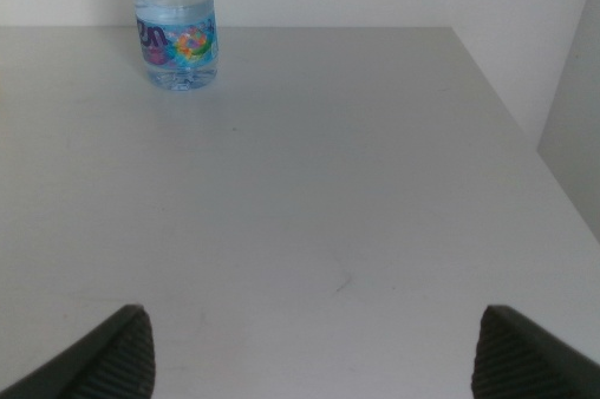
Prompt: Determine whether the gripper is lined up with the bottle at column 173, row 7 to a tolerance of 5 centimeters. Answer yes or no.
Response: No.

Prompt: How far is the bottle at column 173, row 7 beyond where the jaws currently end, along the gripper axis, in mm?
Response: 359 millimeters.

